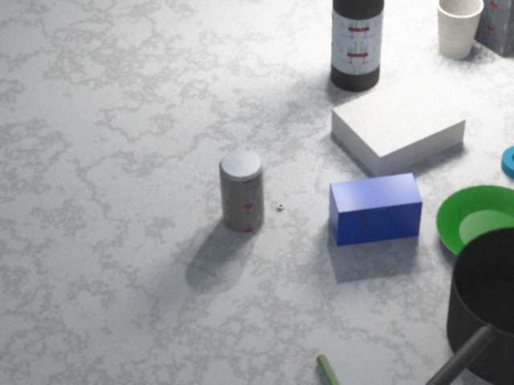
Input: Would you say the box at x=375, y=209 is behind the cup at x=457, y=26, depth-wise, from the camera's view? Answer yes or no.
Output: No.
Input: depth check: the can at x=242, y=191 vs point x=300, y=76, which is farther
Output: point x=300, y=76
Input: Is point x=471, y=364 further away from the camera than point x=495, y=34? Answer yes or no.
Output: No.
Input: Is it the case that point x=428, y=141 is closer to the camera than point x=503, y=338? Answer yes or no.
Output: No.
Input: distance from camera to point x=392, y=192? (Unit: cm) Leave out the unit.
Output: 168
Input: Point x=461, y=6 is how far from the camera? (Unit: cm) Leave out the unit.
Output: 202
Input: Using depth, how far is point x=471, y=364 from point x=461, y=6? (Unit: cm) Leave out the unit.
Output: 76
